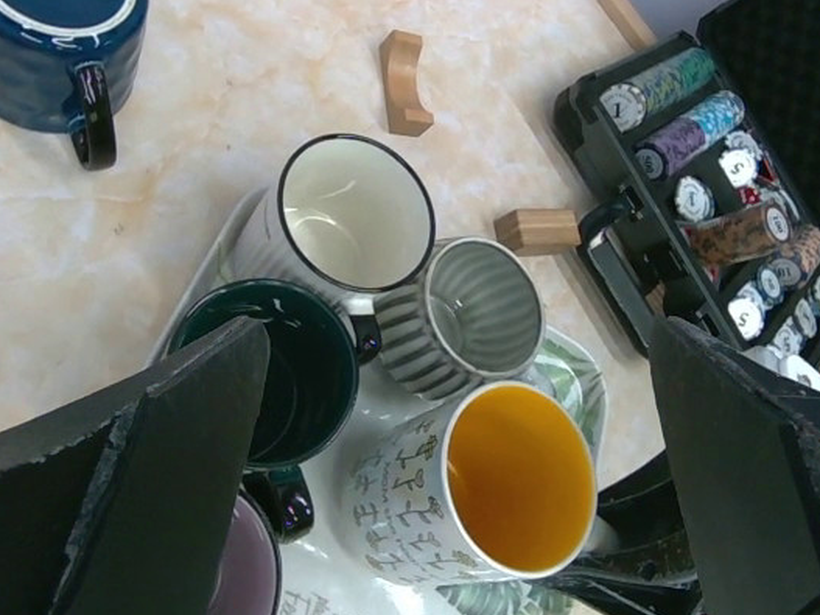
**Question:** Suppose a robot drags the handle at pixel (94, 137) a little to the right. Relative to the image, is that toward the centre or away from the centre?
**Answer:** toward the centre

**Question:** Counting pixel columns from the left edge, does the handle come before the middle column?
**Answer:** yes

